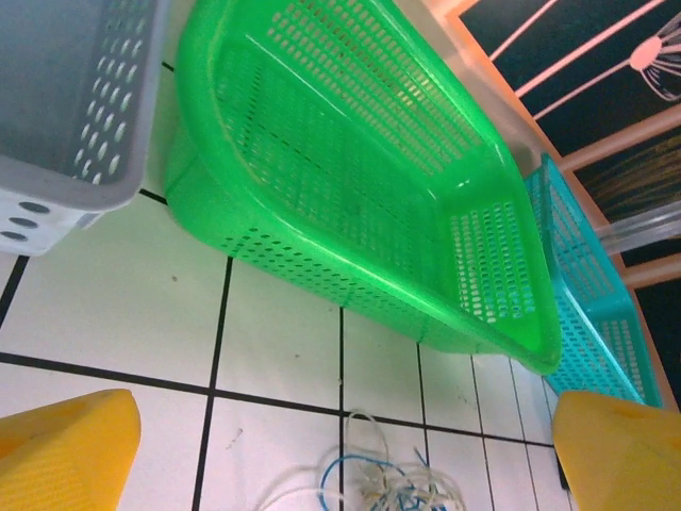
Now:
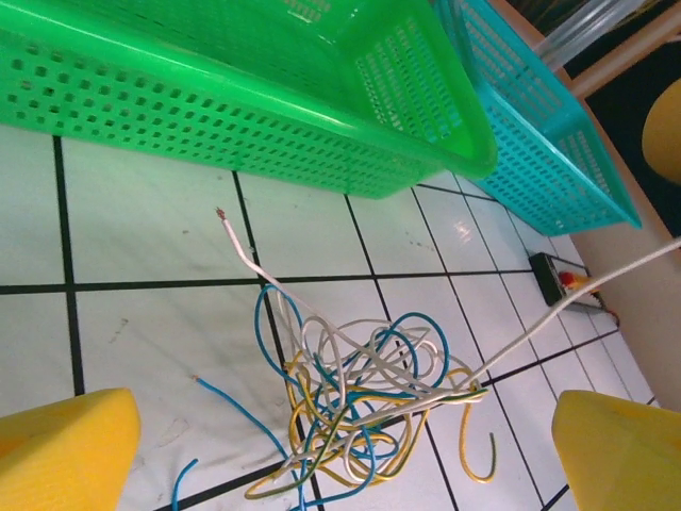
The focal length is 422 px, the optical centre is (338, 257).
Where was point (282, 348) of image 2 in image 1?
[344, 481]
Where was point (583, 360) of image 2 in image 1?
out of view
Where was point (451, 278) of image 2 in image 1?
[485, 440]
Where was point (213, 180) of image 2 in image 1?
[325, 311]
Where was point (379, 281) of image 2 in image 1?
[427, 431]
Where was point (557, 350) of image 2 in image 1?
out of view
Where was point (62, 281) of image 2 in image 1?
[207, 385]
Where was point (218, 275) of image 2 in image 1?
[312, 401]
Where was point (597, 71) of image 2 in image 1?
[652, 269]
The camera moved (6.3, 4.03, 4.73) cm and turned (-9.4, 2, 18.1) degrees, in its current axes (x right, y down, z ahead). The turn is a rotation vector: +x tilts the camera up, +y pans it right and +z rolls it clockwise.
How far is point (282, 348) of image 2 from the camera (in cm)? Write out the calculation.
Same point in image 1: (344, 481)
Lens distortion: small
Without the rotation = (344, 481) rotated by (9.4, -2, -18.1) degrees = (384, 390)
Parallax in x = 384 - 282 = 102 px
Pixels from centre = 384 - 338 = 46 px
Depth = (focal length × move right - pixels from centre × move ahead) / parallax = (422 × 6.3 - 46 × 4.73) / 102 = (2658.6 - 217.58) / 102 = 2441.02 / 102 = 23.9 cm
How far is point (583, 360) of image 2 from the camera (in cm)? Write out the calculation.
Same point in image 1: out of view, so can't triangulate
Depth ≈ 49.5 cm
